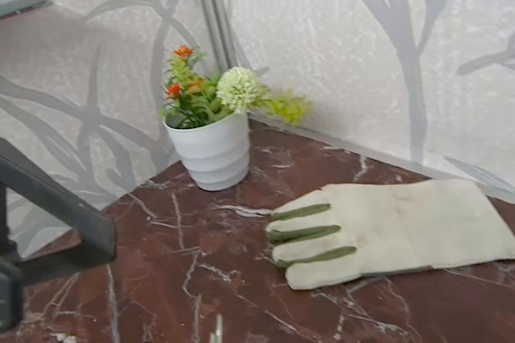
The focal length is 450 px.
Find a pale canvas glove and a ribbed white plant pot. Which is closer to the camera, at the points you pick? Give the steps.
Pale canvas glove: pixel (390, 230), depth ≈ 51.2 cm
Ribbed white plant pot: pixel (209, 149), depth ≈ 65.3 cm
Comparison: 51.2 < 65.3
Closer to the camera: pale canvas glove
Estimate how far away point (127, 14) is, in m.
0.777
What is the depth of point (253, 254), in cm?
56.4
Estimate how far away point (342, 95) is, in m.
0.717
